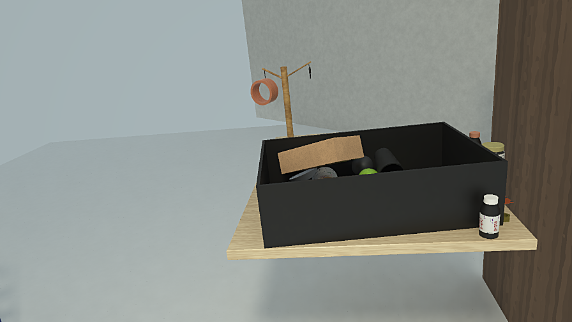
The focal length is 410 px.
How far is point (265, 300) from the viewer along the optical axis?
2.19m

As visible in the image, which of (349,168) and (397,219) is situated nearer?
(397,219)

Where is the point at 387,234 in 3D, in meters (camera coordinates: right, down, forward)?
(0.253, 0.183, 1.033)

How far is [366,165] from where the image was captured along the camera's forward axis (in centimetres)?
124.9

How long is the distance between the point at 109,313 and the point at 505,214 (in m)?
2.03

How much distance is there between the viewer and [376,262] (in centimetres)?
241.6

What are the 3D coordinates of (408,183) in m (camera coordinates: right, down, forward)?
(0.295, 0.054, 0.990)

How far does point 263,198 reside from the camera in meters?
1.00

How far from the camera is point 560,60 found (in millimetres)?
1309

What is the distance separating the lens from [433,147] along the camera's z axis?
1.37 metres

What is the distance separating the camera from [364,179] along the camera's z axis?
3.232 ft

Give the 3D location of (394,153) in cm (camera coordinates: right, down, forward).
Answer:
(36.3, -2.7, 137.7)

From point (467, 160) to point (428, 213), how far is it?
27.1cm

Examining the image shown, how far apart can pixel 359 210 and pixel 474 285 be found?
4.828 ft

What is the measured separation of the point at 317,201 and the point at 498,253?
4.449ft

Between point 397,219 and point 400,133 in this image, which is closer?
point 397,219

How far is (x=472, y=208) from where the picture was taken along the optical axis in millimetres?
1014

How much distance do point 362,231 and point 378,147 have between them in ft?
1.39

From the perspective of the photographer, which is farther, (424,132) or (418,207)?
(424,132)

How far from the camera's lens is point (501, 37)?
174.7cm

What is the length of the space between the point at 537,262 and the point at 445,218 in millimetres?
797
